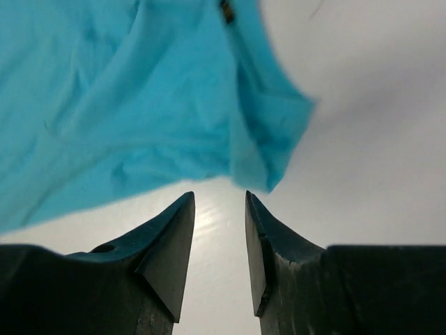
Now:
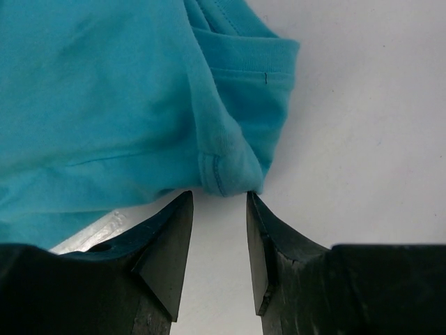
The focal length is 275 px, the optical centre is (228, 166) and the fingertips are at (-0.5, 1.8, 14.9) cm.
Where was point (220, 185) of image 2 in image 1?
[243, 181]
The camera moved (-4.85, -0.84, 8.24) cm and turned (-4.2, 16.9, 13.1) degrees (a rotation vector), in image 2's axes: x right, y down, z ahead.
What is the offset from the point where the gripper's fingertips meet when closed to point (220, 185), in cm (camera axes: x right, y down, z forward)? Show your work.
Same point in image 1: (243, 181)
Lens distortion: small
Without the rotation = (243, 181) rotated by (4.2, -16.9, -13.1) degrees = (162, 167)
Shift in x = 162 - 220 = -58 px
Pixels from centre = 162 - 228 = -66 px
Depth = (focal length * move right - pixels from centre * move ahead) / shift = (275 * (-4.85) - (-66) * 8.24) / (-58) = (-1333.75 - (-543.84)) / (-58) = -789.91 / (-58) = 13.6 cm
Right of the camera = (x - centre x) * depth / focal length = (220 - 228) * 13.6 / 275 = -0.4 cm
Down from the camera = (y - centre y) * depth / focal length = (185 - 166) * 13.6 / 275 = 0.9 cm
Offset = (right, down, depth) - fingertips = (-0.4, 0.9, 13.6) - (-0.5, 1.8, 14.9) = (0.1, -0.9, -1.3) cm
Is that point where the fingertips would close? maybe
